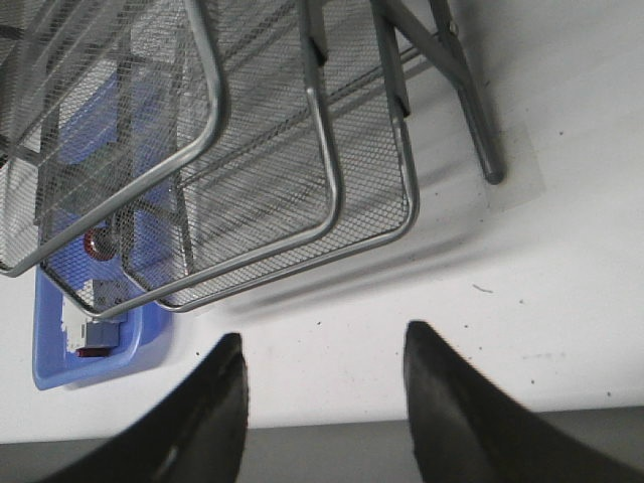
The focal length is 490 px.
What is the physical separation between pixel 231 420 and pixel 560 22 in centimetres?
26.1

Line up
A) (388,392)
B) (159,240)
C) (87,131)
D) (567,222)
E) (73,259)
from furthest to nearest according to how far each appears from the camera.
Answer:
(159,240) > (73,259) > (388,392) > (87,131) > (567,222)

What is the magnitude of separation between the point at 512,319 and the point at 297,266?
4.72 inches

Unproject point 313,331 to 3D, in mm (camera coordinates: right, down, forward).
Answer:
(-4, 69, 338)

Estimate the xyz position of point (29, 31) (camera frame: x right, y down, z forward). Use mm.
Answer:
(-205, -140, 354)

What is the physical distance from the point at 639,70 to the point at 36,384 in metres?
0.632

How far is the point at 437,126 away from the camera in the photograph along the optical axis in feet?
0.977

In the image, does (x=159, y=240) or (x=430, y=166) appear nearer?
(x=430, y=166)

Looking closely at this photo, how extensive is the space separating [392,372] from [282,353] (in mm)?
94

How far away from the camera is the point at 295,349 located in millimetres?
347

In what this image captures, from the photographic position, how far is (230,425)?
0.093 metres

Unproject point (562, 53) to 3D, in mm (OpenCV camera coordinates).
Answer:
(125, -90, 256)

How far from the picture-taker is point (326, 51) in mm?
193

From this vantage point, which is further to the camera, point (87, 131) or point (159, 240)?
point (159, 240)

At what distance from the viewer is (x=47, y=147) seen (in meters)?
0.300

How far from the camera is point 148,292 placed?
0.304m

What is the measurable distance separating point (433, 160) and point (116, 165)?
0.175 meters

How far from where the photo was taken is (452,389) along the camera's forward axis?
0.269 feet

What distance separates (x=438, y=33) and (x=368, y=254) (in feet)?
0.444

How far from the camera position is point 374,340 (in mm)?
304

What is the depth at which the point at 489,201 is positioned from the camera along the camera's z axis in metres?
0.268

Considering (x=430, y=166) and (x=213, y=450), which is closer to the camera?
(x=213, y=450)

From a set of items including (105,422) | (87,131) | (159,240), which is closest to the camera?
(87,131)
